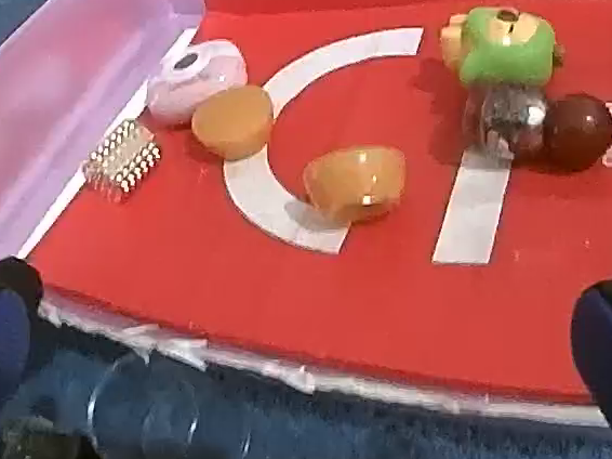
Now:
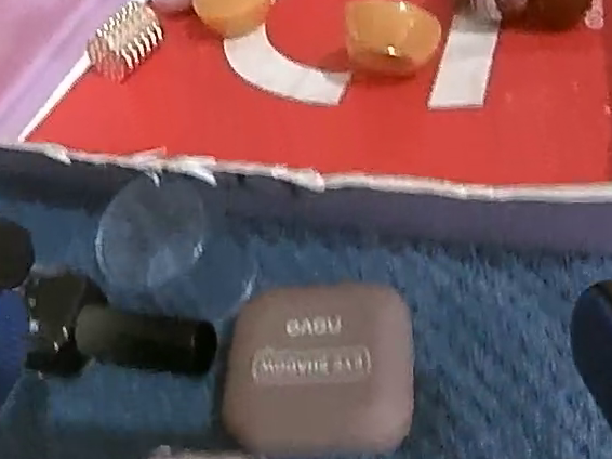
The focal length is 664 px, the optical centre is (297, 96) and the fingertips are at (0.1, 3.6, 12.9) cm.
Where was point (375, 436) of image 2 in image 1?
out of view
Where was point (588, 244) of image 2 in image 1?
[585, 438]
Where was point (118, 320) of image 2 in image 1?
out of view
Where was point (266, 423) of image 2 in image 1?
out of view
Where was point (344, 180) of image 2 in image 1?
[334, 383]
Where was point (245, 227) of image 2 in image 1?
[241, 392]
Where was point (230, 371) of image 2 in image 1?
out of view
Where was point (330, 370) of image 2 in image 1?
out of view
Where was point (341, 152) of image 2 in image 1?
[338, 319]
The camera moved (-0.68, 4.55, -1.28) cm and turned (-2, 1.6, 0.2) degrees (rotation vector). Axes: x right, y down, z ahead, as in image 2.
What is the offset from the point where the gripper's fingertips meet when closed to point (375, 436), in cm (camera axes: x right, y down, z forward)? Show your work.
Match in image 1: out of view, so can't triangulate
Estimated depth ≈ 14.2 cm
Right of the camera ≈ 1.9 cm
Down from the camera ≈ 8.1 cm
From the fingertips = (right, down, depth) - fingertips = (1.9, 8.1, 14.2) - (0.1, 3.6, 12.9) = (1.8, 4.5, 1.3) cm
Would closing now pinch that exact spot? no
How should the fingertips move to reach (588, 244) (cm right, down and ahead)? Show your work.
Match in image 1: (585, 438)
Lens distortion: too large to triangulate
Estimated depth ≈ 16.8 cm
Right of the camera ≈ 8.1 cm
Down from the camera ≈ 4.1 cm
From the fingertips = (right, down, depth) - fingertips = (8.1, 4.1, 16.8) - (0.1, 3.6, 12.9) = (8.0, 0.5, 3.9) cm
Would closing now pinch that exact spot? no
